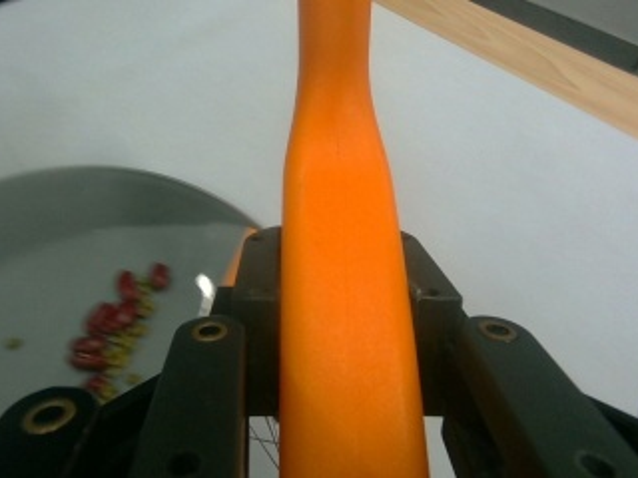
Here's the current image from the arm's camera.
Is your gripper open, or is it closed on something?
Closed on something
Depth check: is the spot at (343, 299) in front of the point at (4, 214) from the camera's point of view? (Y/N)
Y
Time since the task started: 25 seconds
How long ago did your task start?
25 seconds ago
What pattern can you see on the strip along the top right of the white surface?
It has a light brown wood grain pattern.
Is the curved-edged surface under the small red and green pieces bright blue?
No, it's grey.
